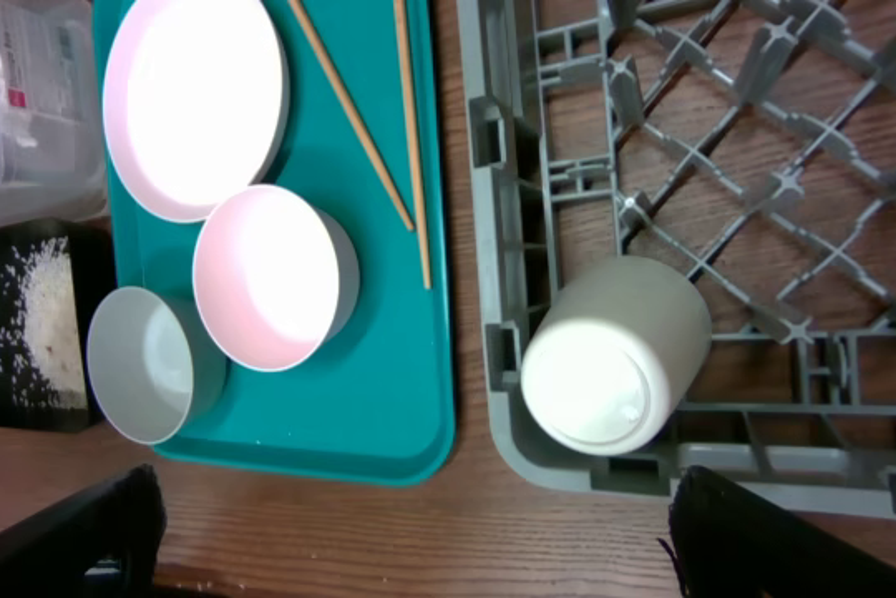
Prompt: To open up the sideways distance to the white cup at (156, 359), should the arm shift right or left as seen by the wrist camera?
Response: right

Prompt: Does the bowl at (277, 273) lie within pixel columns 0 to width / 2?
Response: yes

